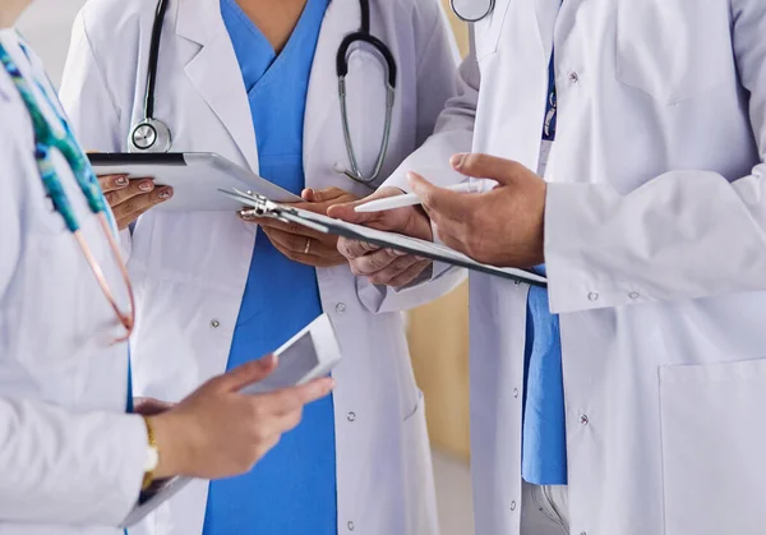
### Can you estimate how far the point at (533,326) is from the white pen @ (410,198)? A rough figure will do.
0.3 metres

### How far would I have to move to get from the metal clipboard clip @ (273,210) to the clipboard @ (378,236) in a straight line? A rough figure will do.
0.1 metres

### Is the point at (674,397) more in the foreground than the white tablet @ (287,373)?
no

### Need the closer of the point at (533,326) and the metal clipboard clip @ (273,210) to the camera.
the metal clipboard clip @ (273,210)

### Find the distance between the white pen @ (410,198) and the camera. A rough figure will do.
1.3 metres

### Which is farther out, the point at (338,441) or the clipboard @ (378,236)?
the point at (338,441)

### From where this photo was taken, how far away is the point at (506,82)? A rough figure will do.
1.5 metres

